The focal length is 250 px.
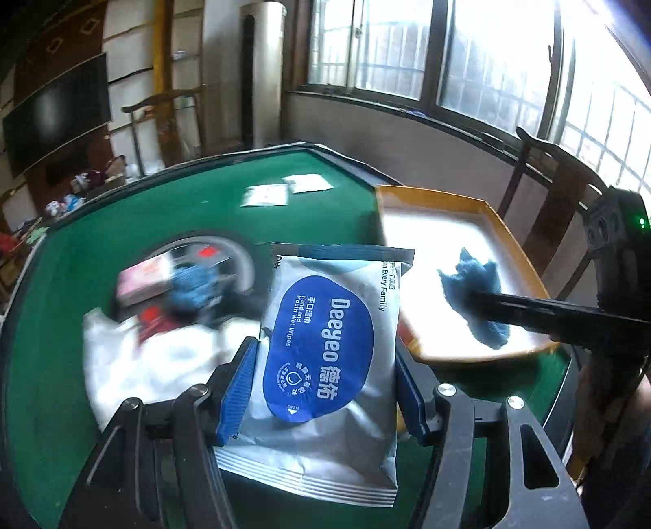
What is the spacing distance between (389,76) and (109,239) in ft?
5.472

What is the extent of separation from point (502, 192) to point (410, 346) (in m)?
0.908

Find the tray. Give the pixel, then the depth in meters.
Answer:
(431, 195), 0.403 meters

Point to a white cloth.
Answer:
[163, 358]

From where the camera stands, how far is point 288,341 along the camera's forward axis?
0.109 metres

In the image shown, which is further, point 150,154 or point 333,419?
point 150,154

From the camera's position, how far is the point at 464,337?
0.241m

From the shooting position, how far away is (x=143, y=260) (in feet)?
1.007

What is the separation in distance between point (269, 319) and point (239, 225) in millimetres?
298

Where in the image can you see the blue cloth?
[468, 281]

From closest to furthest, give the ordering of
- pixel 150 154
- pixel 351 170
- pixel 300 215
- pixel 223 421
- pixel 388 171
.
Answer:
pixel 223 421 → pixel 300 215 → pixel 351 170 → pixel 388 171 → pixel 150 154

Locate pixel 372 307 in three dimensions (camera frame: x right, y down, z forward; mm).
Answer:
(23, 14, 112)

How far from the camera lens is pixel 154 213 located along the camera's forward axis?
0.404m

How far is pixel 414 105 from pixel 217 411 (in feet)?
4.780

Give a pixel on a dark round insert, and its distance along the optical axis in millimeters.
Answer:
(244, 261), 319 millimeters

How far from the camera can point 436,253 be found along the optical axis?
13.24 inches

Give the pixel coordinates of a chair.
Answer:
(570, 179)

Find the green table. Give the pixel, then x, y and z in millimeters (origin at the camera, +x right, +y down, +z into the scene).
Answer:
(334,212), at (21, -109, 420)

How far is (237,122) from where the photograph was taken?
181.1cm

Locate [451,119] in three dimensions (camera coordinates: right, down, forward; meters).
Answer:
(0.622, -0.748, 0.914)

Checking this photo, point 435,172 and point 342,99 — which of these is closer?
point 435,172

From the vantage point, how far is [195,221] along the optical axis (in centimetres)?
38.2

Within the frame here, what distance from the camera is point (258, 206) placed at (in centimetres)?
42.3
